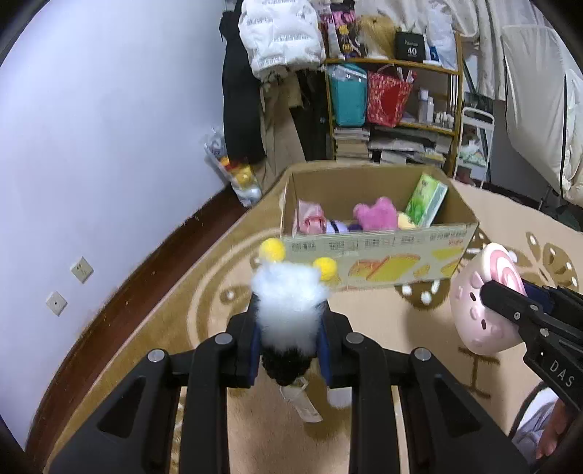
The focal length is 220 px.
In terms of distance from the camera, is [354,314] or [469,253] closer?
[354,314]

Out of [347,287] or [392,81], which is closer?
[347,287]

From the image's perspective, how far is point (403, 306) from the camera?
264mm

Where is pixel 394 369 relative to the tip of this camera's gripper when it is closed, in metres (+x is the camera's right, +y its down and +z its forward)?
(0.038, 0.011, -0.068)

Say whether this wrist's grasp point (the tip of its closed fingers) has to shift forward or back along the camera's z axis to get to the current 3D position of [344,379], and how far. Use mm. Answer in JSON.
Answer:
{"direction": "back", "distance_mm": 66}

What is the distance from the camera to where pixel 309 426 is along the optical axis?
17.2cm

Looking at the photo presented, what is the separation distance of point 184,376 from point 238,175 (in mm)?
1179

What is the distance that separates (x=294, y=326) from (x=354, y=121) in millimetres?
1122

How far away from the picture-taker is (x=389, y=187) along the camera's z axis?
0.33 meters

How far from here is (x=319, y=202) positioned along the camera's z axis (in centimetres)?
36.0

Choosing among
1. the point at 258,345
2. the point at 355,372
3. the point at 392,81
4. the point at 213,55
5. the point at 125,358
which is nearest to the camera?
the point at 355,372

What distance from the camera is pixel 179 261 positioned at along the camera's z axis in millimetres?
1071

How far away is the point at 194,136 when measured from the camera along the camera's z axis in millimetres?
1012

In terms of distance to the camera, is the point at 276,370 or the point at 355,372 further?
the point at 276,370

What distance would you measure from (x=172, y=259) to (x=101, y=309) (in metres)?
0.49

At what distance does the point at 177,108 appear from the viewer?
870 millimetres

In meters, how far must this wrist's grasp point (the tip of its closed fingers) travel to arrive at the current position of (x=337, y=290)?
0.18

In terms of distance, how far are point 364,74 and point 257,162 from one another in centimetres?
71.1

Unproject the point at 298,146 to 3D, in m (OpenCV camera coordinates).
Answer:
(0.053, -0.482, 1.110)

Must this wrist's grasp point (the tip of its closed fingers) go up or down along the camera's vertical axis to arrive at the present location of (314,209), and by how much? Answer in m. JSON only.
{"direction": "up", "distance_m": 0.073}

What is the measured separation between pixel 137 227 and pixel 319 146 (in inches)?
40.98

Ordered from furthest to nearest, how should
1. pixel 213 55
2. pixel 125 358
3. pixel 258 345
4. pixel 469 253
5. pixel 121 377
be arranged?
pixel 213 55 > pixel 469 253 > pixel 125 358 > pixel 121 377 > pixel 258 345

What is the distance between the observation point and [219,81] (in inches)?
39.61

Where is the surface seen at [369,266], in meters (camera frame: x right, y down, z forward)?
(0.095, 0.033, 0.250)

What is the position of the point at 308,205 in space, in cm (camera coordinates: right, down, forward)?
(2.6, -4.3, 29.1)

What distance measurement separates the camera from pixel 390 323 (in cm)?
25.0

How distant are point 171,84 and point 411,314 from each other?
123.0cm
